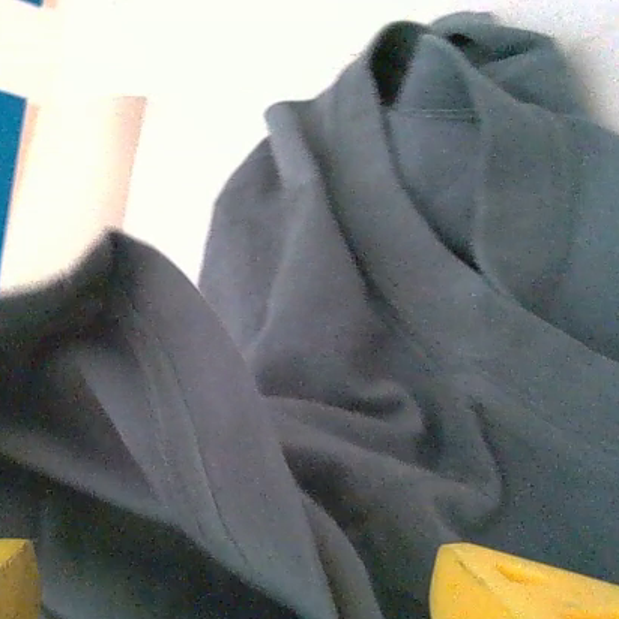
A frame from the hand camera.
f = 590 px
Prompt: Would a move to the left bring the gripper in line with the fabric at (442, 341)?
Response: No

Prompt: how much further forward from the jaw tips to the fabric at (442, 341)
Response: 10.6 cm

